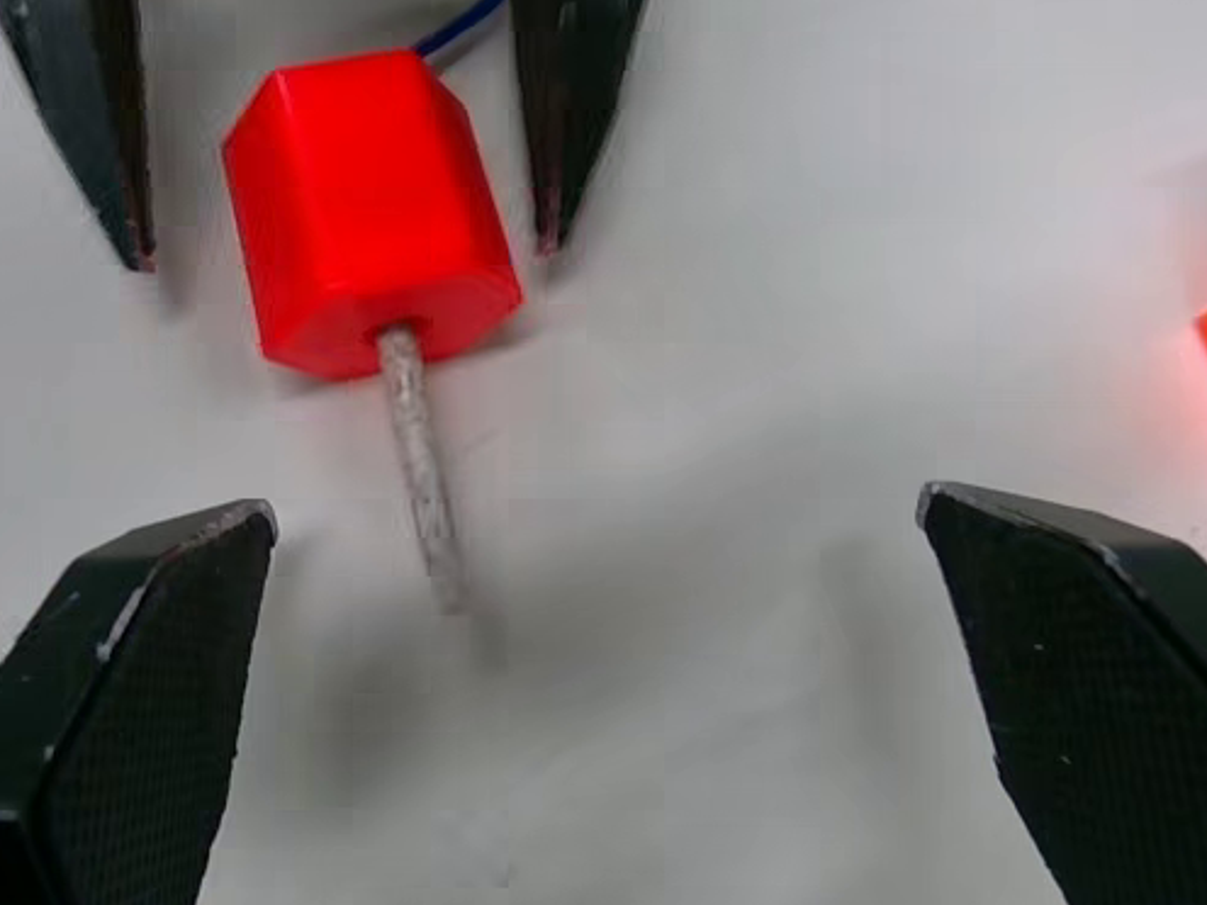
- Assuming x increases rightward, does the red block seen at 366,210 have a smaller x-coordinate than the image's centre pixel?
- Yes
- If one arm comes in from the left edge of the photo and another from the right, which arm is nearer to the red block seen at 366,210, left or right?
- Left
